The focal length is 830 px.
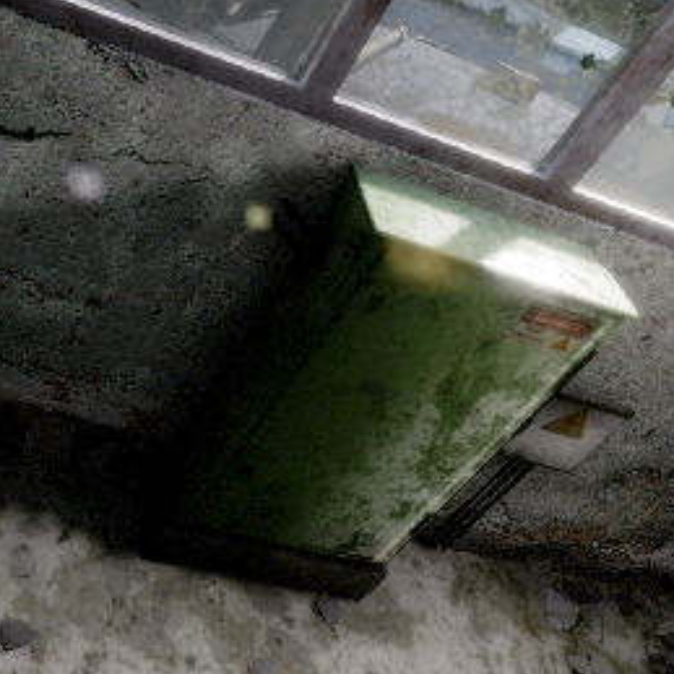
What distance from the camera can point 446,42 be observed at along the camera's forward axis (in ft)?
51.2

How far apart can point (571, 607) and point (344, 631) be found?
191 cm

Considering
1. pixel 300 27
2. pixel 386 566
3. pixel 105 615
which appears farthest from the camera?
pixel 300 27

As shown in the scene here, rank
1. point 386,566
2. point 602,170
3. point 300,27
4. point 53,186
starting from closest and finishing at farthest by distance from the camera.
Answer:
1. point 53,186
2. point 386,566
3. point 300,27
4. point 602,170

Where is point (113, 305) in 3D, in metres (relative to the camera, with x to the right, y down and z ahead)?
(-1.12, -0.16, 4.04)

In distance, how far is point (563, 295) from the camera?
3.81 metres

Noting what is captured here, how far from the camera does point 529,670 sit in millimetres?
5799

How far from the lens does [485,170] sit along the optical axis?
3925mm

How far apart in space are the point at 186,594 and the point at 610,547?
3.12 metres

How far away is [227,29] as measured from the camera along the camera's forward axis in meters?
11.0

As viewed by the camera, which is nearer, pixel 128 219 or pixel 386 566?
pixel 128 219

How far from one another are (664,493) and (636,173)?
10264 millimetres

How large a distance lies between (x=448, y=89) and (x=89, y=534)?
10.8 m

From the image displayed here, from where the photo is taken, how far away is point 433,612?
5677 mm

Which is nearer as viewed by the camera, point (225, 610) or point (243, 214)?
point (243, 214)

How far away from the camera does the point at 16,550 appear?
4325mm

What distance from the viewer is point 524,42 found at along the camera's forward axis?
18.4 meters

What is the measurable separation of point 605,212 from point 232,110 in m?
1.92

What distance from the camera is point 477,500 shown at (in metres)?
5.78

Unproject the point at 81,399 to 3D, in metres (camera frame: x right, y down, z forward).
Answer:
(-1.41, 0.33, 4.49)

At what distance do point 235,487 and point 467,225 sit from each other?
5.93ft

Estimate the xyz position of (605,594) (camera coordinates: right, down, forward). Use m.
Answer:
(1.79, 1.73, 6.69)

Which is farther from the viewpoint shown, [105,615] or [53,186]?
[105,615]
